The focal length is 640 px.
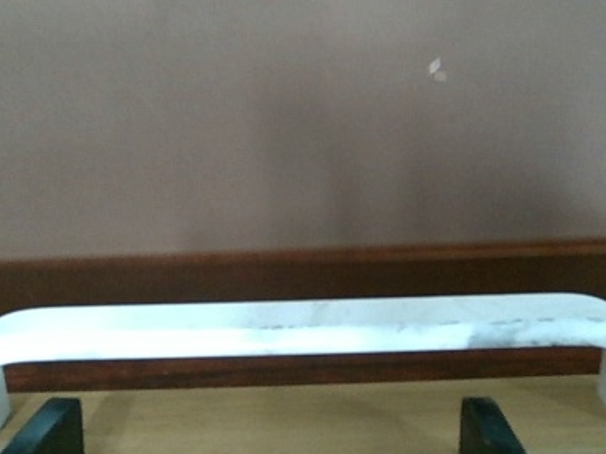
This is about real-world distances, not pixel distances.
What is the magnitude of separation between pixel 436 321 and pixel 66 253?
22.3cm

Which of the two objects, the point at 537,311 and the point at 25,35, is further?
the point at 25,35

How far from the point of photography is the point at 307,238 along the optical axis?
31.2 cm

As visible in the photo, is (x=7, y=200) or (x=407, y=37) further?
(x=7, y=200)

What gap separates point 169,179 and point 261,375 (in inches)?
5.34

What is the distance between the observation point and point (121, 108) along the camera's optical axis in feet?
0.932

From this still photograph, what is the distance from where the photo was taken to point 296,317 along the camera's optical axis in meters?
0.150

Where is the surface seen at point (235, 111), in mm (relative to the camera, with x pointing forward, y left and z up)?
(285, 30, 52)

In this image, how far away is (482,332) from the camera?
148 mm

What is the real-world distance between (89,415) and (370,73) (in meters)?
0.179

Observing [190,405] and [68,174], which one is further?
[68,174]

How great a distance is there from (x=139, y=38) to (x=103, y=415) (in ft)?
0.536

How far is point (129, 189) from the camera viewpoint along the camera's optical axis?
301mm

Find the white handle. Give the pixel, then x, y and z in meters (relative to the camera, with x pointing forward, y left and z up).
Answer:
[301,332], at (0.146, 0.000, -0.024)

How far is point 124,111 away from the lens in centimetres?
28.5

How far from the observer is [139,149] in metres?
0.292

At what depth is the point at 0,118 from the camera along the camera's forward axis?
28.6 cm

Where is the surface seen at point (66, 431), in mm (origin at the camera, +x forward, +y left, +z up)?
(145, 52, -45)
